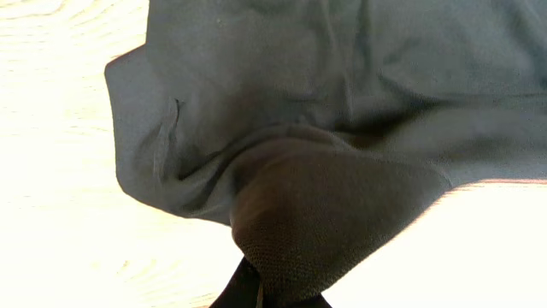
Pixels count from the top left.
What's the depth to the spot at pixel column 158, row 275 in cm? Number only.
31.8
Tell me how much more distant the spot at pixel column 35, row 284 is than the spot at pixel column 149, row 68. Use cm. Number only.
6.2
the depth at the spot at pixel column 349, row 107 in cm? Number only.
26.8
